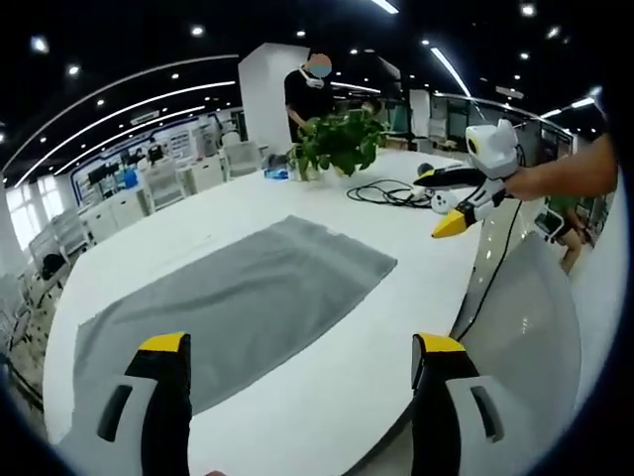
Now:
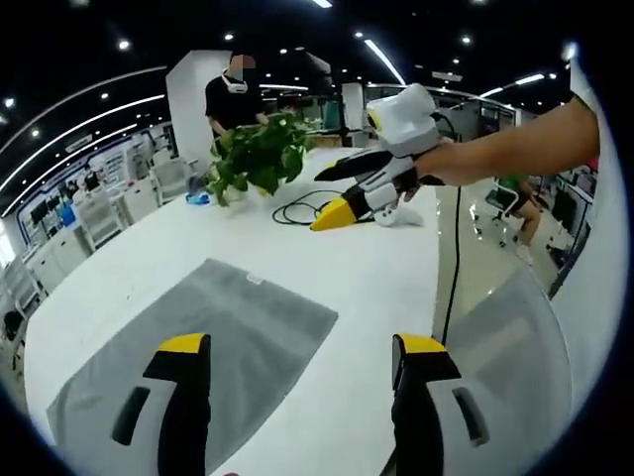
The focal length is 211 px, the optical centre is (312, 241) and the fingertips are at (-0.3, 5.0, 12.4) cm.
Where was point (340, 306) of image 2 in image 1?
[400, 256]
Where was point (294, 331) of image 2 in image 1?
[361, 268]
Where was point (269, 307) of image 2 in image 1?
[343, 251]
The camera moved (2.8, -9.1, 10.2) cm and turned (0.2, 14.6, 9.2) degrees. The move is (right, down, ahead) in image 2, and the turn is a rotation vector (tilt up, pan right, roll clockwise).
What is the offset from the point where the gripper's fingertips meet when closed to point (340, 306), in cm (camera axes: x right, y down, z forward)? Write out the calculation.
Match in image 1: (400, 256)
Lens distortion: small
Corrected for the turn = (400, 256) rotated by (-0.2, -14.6, -9.2) degrees = (343, 247)
Shift in y = 247 - 306 = -59 px
Pixels from centre = 247 - 241 = 6 px
Depth = (focal length · move down - pixels from centre · move ahead) / shift = (211 · (-9.1) - 6 · 10.2) / (-59) = (-1920.1 - 61.2) / (-59) = -1981.3 / (-59) = 33.6 cm
Right of the camera ≈ 4.8 cm
Down from the camera ≈ 10.7 cm
Offset = (right, down, depth) - fingertips = (4.8, 10.7, 33.6) - (-0.3, 5.0, 12.4) = (5.1, 5.7, 21.2) cm
Between the fingers? no
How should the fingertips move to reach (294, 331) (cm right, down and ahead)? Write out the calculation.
Match in image 1: (361, 268)
Lens distortion: too large to triangulate
Estimated depth ≈ 29.8 cm
Right of the camera ≈ -2.6 cm
Down from the camera ≈ 13.6 cm
Offset = (right, down, depth) - fingertips = (-2.6, 13.6, 29.8) - (-0.3, 5.0, 12.4) = (-2.3, 8.6, 17.4) cm
Between the fingers? no
